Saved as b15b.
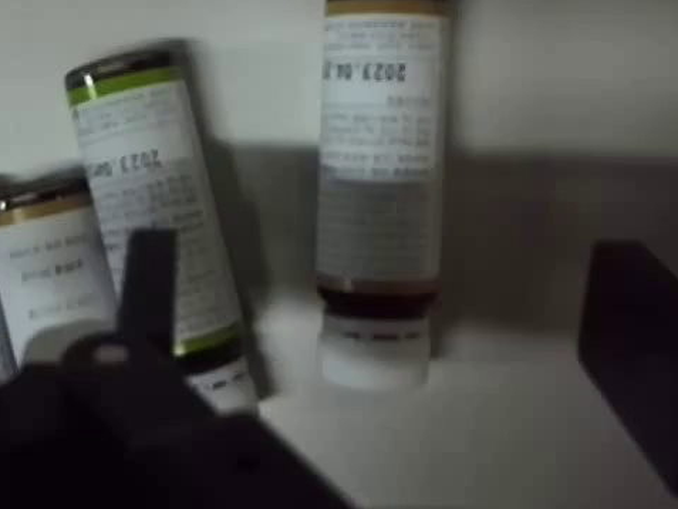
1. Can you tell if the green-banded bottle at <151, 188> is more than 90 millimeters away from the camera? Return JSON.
{"answer": true}
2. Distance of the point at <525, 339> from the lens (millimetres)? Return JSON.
{"answer_mm": 222}
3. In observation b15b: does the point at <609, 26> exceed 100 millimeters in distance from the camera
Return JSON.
{"answer": true}
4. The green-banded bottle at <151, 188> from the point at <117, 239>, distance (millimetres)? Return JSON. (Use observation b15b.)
{"answer_mm": 12}
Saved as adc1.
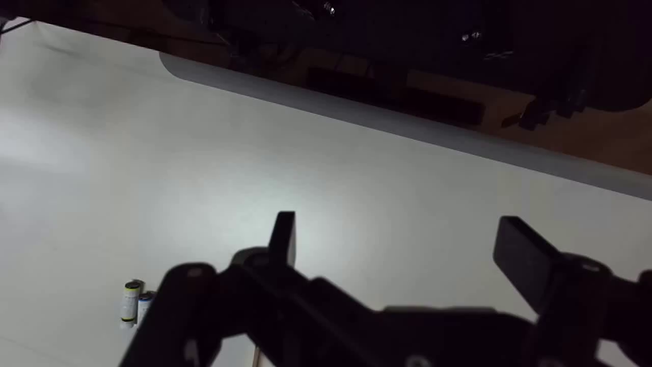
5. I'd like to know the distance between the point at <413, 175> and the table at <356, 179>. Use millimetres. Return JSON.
{"answer_mm": 87}
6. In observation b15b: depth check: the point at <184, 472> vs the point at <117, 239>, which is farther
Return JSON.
{"answer": "point at <117, 239>"}
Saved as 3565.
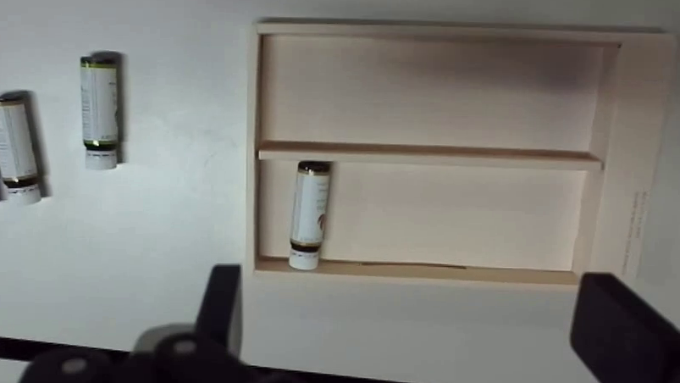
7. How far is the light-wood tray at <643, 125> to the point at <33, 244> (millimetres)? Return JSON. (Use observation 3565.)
{"answer_mm": 454}
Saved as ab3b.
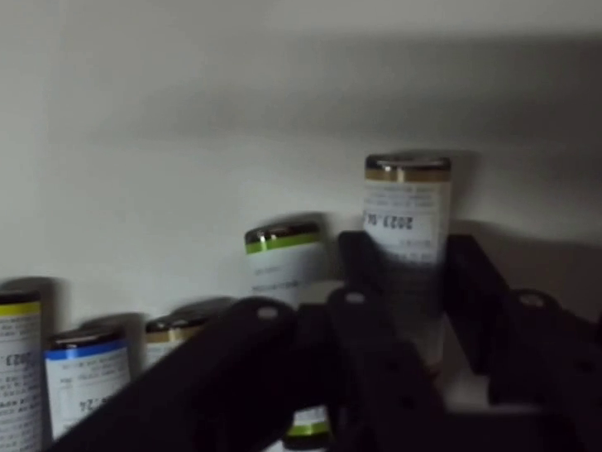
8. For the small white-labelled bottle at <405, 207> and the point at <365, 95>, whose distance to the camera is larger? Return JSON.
{"answer": "point at <365, 95>"}
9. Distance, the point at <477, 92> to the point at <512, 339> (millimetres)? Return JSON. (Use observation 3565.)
{"answer_mm": 199}
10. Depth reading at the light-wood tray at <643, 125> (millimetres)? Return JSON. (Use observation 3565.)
{"answer_mm": 450}
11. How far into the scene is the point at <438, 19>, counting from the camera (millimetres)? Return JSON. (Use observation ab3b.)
{"answer_mm": 194}
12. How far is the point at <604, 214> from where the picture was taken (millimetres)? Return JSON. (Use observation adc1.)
{"answer_mm": 529}
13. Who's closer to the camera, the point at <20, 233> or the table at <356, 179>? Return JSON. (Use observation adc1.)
{"answer": "table at <356, 179>"}
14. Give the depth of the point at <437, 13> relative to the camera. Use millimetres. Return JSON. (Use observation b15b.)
{"answer_mm": 204}
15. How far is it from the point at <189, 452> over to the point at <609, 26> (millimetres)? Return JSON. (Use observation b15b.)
{"answer_mm": 148}
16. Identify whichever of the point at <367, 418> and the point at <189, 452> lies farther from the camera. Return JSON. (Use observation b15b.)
{"answer": "point at <367, 418>"}
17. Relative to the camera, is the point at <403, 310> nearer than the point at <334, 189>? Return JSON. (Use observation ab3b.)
{"answer": true}
